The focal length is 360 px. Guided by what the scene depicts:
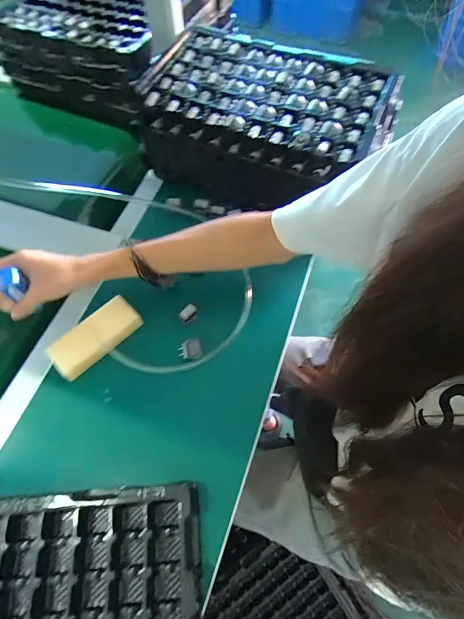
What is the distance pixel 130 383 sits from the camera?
474 millimetres

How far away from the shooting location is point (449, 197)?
285 millimetres

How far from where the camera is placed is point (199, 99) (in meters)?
0.512

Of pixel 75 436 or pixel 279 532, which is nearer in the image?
pixel 75 436

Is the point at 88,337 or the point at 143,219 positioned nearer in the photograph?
the point at 88,337

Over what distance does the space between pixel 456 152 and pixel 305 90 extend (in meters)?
0.322

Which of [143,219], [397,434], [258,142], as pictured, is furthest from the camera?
[143,219]

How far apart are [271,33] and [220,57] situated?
1285 mm

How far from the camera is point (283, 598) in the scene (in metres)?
0.810

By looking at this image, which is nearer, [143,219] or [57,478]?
[57,478]

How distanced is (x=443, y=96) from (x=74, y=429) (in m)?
2.470

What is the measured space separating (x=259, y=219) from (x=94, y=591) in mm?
439

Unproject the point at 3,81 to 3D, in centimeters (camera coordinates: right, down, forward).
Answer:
(-48.8, -48.6, 76.7)

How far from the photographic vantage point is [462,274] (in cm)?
31.4

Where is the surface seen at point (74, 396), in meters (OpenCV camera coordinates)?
(-0.206, 0.114, 0.471)

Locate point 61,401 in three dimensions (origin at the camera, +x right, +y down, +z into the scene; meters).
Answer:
(-0.221, 0.120, 0.467)

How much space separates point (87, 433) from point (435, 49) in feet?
8.250

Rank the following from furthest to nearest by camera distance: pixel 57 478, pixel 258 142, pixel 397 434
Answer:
pixel 258 142 → pixel 57 478 → pixel 397 434

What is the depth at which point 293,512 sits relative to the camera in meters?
0.532

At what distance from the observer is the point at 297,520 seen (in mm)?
526

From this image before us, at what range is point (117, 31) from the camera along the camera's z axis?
60.6cm

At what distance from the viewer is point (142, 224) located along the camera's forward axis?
22.95 inches

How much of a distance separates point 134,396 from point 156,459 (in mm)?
84
